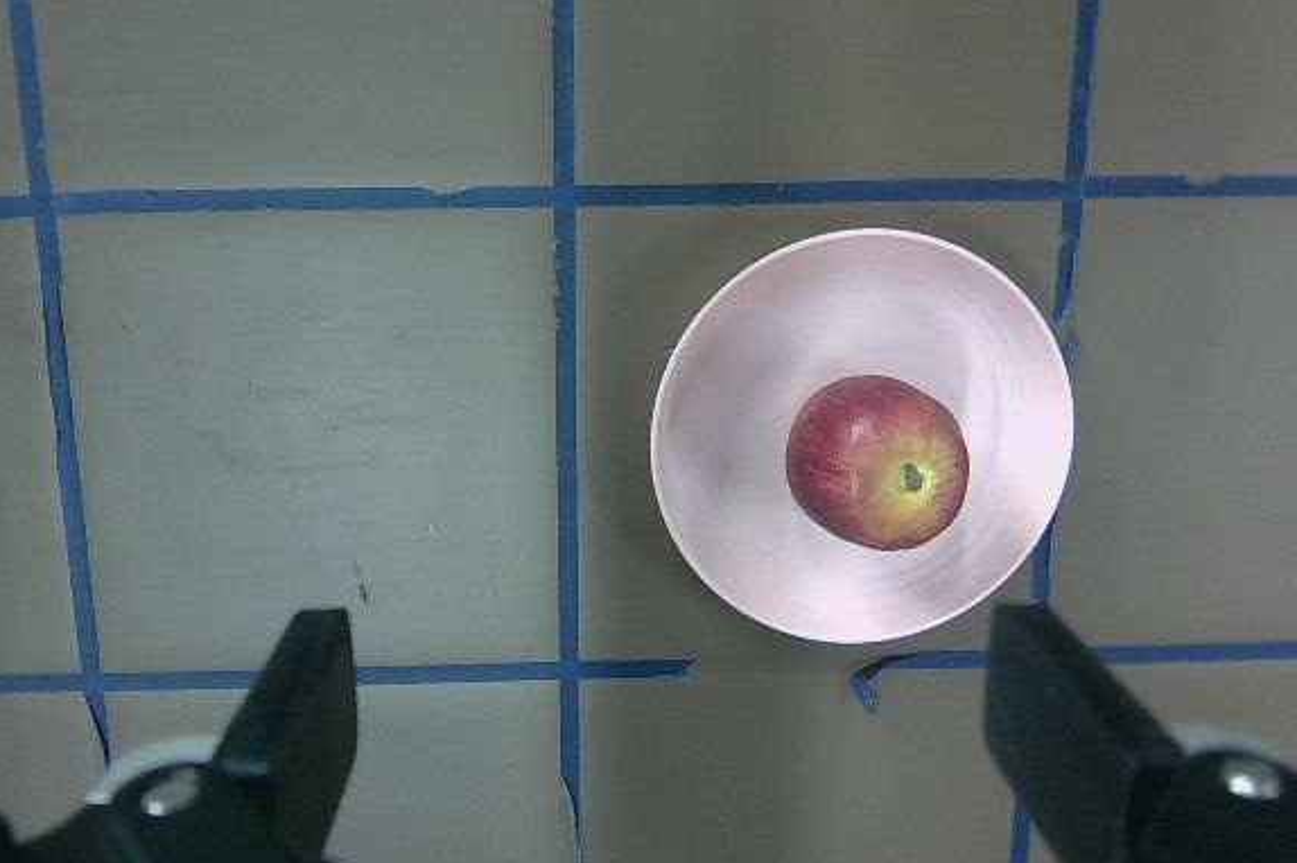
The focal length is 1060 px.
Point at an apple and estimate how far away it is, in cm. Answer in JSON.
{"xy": [882, 464], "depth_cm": 43.8}
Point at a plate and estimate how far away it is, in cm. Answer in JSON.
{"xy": [730, 493], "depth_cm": 50.8}
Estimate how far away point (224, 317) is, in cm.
49.3
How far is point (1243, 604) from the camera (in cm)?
53.5
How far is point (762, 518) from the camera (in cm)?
51.1
